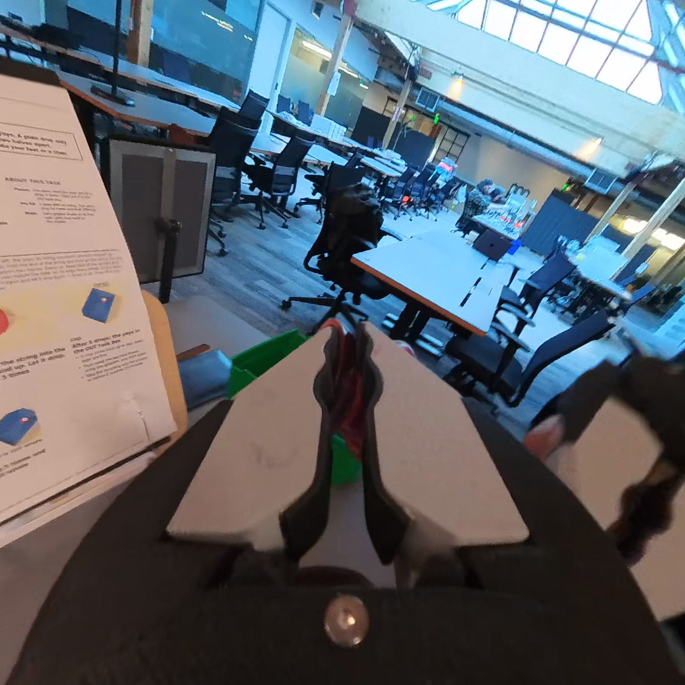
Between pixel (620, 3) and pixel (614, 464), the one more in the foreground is pixel (614, 464).
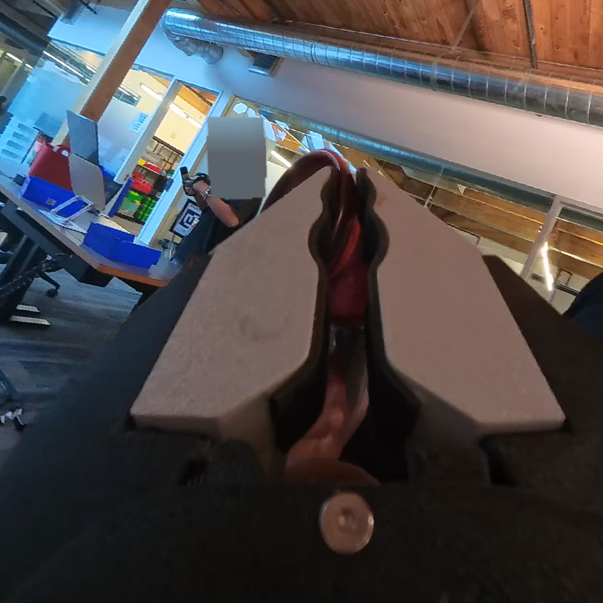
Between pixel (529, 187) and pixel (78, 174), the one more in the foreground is pixel (78, 174).
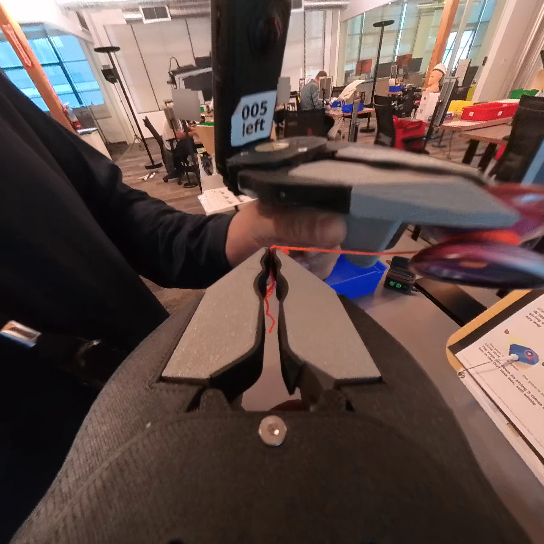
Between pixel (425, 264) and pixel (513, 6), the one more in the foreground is pixel (425, 264).
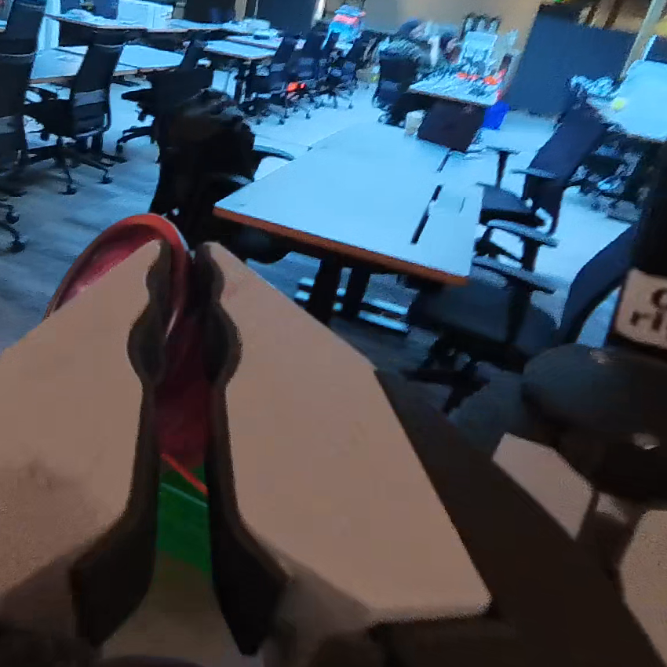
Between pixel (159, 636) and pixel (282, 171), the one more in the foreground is pixel (159, 636).
